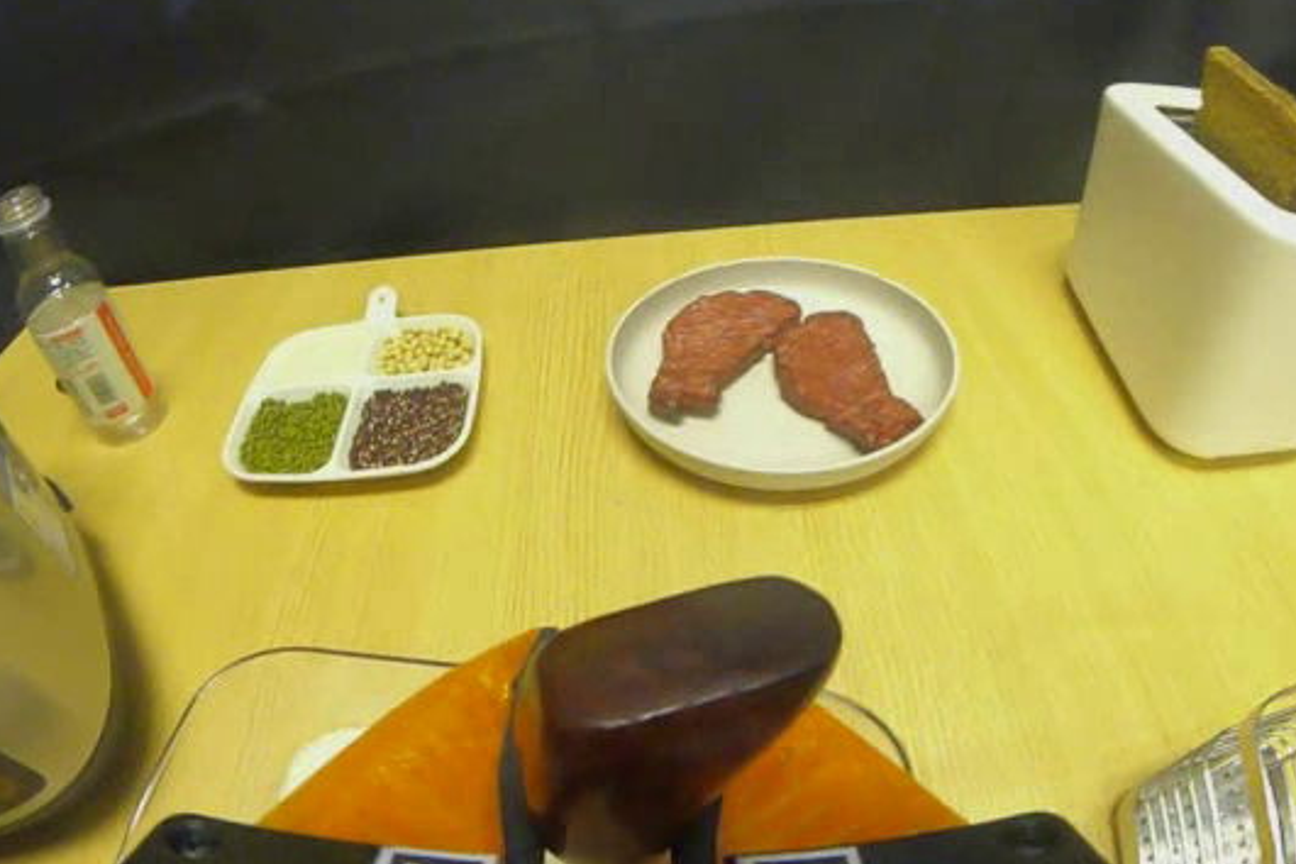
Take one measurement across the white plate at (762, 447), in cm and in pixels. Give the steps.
Actual size ≈ 21.9 cm
Opposite edges: (608, 373), (957, 373)
Size in pixels = 957 - 608 = 349 px
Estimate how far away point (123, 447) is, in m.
0.490
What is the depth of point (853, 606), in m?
0.328
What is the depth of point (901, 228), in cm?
64.5
